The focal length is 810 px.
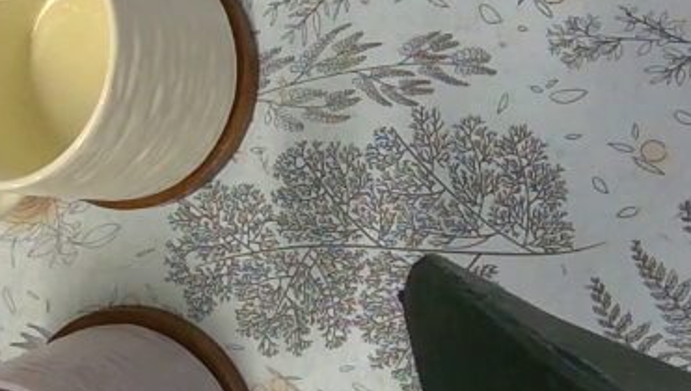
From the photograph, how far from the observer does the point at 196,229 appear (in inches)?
12.84

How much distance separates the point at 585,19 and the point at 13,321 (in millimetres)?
264

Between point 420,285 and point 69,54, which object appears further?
point 69,54

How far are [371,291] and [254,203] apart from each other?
0.056m

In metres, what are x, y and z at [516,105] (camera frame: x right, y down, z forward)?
(0.057, -0.032, 0.297)

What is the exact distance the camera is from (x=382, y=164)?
0.308 metres

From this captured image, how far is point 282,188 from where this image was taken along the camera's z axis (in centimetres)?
31.7

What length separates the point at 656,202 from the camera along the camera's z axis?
0.948 feet

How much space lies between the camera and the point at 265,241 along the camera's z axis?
1.049 feet

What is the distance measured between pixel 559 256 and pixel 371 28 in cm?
10.4

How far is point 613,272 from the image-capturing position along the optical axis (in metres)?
0.293

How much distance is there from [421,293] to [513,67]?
168 mm

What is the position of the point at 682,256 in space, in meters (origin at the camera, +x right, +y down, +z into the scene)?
(0.106, 0.019, 0.288)

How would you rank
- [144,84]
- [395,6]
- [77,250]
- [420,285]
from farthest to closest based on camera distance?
[77,250], [395,6], [144,84], [420,285]

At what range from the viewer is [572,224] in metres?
0.295

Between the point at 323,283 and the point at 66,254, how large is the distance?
0.116m

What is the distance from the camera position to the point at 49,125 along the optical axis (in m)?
0.313

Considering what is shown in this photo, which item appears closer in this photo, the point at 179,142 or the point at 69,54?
the point at 179,142

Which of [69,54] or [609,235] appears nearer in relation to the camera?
[609,235]

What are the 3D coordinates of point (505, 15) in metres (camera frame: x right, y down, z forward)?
(0.054, -0.063, 0.297)

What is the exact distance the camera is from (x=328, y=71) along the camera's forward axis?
1.022 feet

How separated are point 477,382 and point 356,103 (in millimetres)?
199

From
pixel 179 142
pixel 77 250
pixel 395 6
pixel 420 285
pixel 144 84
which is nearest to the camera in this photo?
pixel 420 285
